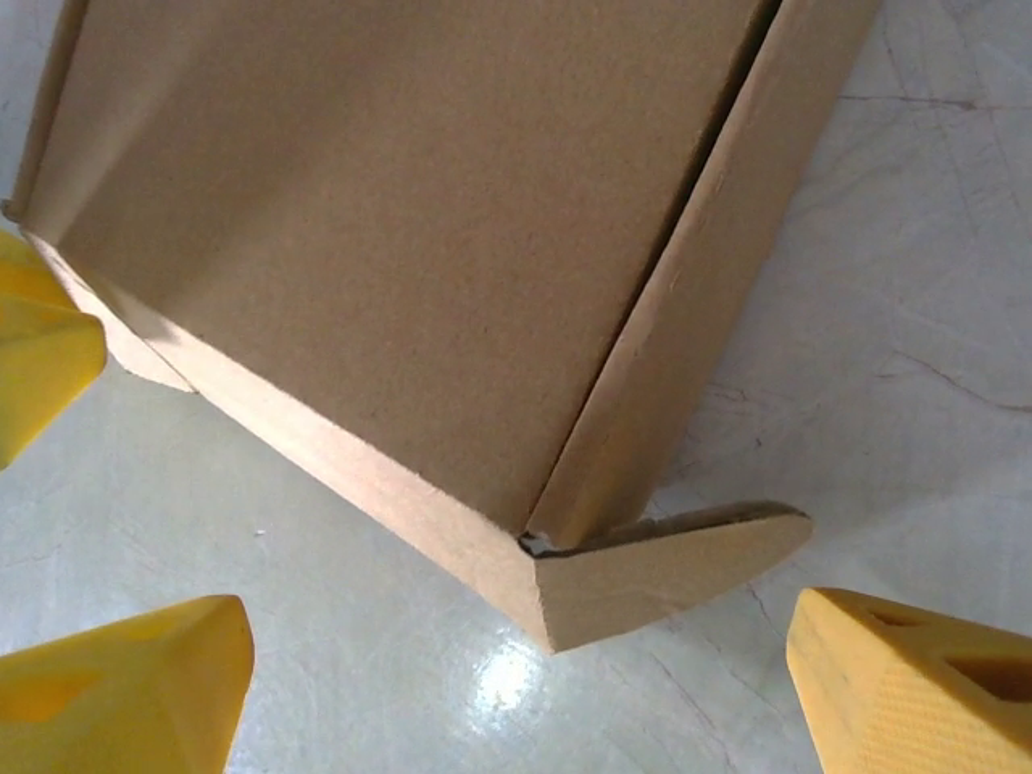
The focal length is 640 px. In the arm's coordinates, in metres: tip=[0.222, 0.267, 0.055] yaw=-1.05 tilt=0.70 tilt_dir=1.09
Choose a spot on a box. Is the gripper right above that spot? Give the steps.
Box: at (449, 242)
Spot straight below the gripper: (536, 617)
Error right in the picture ≈ -0.006 m
Error up in the picture ≈ 0.056 m
Picture right, in the arm's axes = (cos(yaw), sin(yaw)) = (cos(-1.05), sin(-1.05)) = (0.498, -0.867)
Picture up, in the arm's axes = (-sin(yaw), cos(yaw)) = (0.867, 0.498)
Move = error right × picture right + error up × picture up = -0.006 × (0.498, -0.867) + 0.056 × (0.867, 0.498) = (0.046, 0.033) m
New position = tip + move = (0.222, 0.267) + (0.046, 0.033) = (0.268, 0.300) m
Length of the move = √(0.046² + 0.033²) = 0.057 m
Lined up (within 0.02 m)? 0.057 ≥ 0.02, so no
